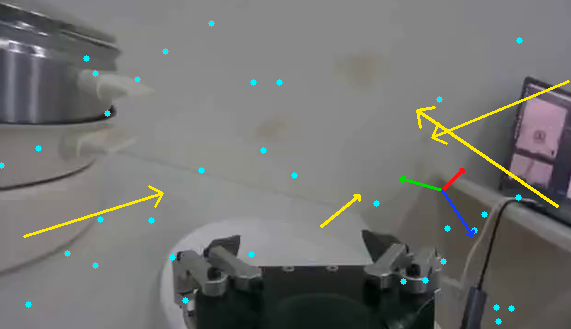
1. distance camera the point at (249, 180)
0.700 m
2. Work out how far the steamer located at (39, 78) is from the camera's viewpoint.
0.247 m
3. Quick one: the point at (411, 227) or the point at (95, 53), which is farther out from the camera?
the point at (411, 227)
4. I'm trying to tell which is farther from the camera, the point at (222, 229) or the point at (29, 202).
the point at (222, 229)
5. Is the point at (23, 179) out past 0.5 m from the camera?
no
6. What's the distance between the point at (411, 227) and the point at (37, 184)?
0.753 m
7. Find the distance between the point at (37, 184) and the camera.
0.279 m
